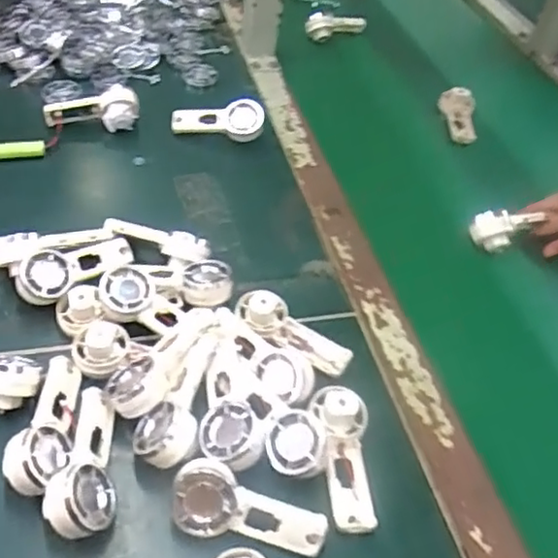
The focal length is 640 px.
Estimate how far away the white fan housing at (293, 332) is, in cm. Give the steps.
Edge pixels: (242, 295), (344, 372)
Real size ≈ 9.8 cm
Size in pixels = sqrt((344 - 242)^2 + (372 - 295)^2) = 128 px
Depth = focal length * real size / size in pixels = 640 * 9.8 / 128 = 49.0 cm
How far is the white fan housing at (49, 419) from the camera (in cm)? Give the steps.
Edge pixels: (79, 370), (16, 492)
Real size ≈ 8.9 cm
Size in pixels = sqrt((79 - 16)^2 + (492 - 370)^2) = 137 px
Depth = focal length * real size / size in pixels = 640 * 8.9 / 137 = 41.6 cm
